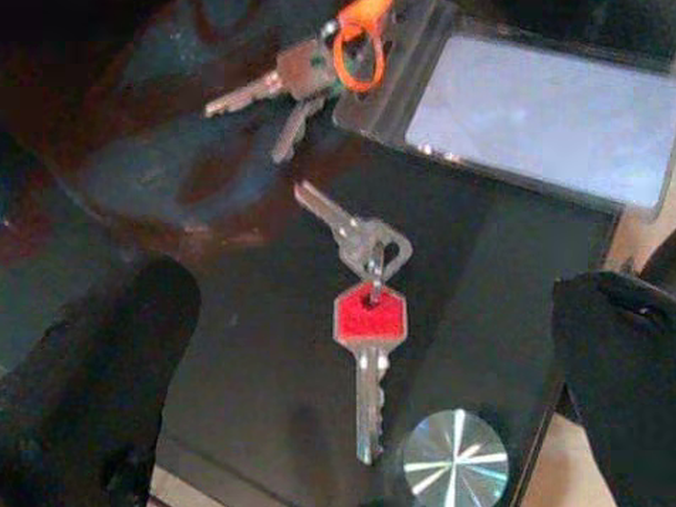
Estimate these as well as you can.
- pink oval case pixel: Pink oval case not found
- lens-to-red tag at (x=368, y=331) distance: 17.3 cm
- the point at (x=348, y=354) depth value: 18.0 cm
